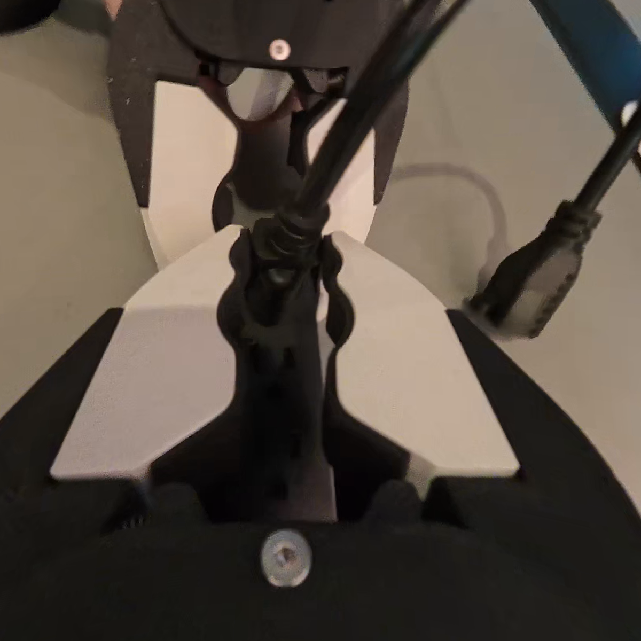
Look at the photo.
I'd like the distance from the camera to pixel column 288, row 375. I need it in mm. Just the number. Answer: 161
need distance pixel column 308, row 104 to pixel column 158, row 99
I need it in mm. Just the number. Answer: 56
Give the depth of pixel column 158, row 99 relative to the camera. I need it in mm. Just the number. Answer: 120
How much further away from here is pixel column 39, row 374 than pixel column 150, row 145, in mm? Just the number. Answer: 26
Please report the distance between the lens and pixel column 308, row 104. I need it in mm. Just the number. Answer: 150
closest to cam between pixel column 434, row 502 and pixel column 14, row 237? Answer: pixel column 434, row 502
